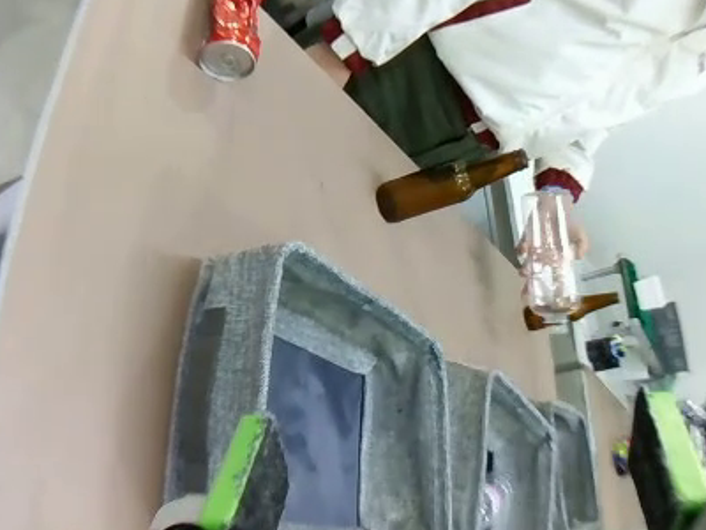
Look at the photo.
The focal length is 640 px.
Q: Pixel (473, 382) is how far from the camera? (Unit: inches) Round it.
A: 27
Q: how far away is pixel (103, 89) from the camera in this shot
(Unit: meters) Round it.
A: 0.45
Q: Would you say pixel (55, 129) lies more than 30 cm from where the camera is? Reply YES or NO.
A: YES
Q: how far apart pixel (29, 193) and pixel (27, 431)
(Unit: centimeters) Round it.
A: 15
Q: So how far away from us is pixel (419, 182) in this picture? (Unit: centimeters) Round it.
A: 78
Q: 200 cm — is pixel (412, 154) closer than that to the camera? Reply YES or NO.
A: YES
